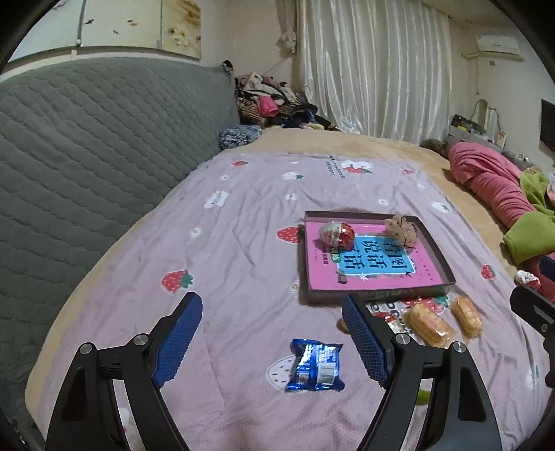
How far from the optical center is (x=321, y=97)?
205.0 cm

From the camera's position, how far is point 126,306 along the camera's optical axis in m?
0.300

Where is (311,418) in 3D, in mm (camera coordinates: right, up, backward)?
(44, -215, -185)

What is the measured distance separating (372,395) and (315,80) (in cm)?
271.6

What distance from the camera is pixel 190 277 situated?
0.367 m

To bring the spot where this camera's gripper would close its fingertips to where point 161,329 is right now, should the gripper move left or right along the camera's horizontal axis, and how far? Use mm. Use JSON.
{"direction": "left", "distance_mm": 48}

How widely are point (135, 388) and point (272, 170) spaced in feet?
2.510

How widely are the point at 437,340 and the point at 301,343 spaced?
21.6 centimetres

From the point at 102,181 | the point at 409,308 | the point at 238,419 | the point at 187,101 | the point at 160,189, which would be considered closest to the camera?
the point at 238,419

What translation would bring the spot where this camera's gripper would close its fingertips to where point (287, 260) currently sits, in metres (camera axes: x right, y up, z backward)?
(0.025, -0.009, -0.283)

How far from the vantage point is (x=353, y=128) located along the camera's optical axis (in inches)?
83.81

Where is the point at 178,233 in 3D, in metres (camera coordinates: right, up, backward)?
(-0.223, 0.010, -0.469)

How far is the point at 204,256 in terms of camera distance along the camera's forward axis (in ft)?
1.364

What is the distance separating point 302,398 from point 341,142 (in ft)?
4.288

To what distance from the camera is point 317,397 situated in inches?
8.23

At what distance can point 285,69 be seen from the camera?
6.541 ft

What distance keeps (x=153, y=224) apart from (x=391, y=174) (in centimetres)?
86.0

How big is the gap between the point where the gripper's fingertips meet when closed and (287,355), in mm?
181

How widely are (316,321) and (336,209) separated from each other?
0.318 meters

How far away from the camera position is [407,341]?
68mm

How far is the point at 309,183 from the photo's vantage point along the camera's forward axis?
0.661m

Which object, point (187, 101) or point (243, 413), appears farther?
point (187, 101)

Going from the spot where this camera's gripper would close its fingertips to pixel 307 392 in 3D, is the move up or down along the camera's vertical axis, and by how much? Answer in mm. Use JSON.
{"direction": "down", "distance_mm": 158}

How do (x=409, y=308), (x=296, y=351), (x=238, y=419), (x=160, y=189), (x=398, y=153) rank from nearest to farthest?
(x=238, y=419), (x=296, y=351), (x=409, y=308), (x=160, y=189), (x=398, y=153)

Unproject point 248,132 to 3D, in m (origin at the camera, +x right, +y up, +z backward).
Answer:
(-0.156, 0.653, -1.214)

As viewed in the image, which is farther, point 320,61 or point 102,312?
point 320,61

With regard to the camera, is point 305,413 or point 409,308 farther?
point 409,308
